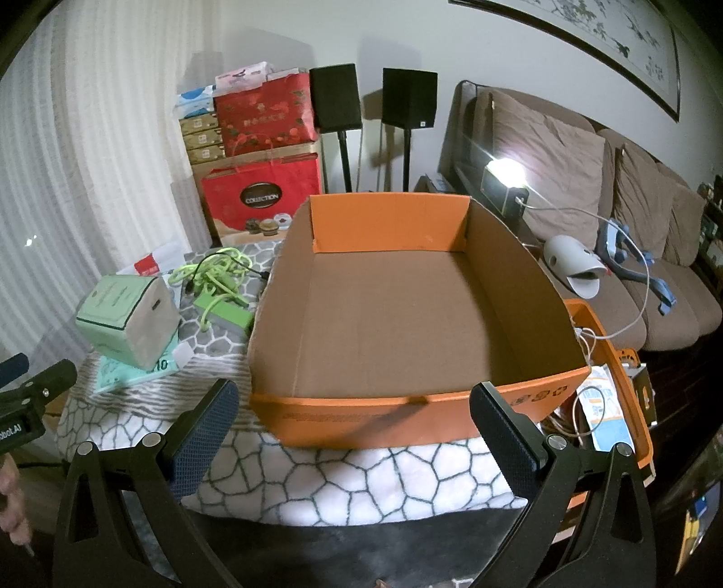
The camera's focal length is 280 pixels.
Input: Less than 0.09 m between the lens and the pale green box at pixel (124,319)?
Output: No
Input: Find the distance between the surface at (382,444) and the camera. (in metres) No need to be exact. Number only.
Output: 0.19
Input: Order the green power strip at pixel (228,315) and the empty orange cardboard box at pixel (407,407) by distance to the camera: which is closest?
Output: empty orange cardboard box
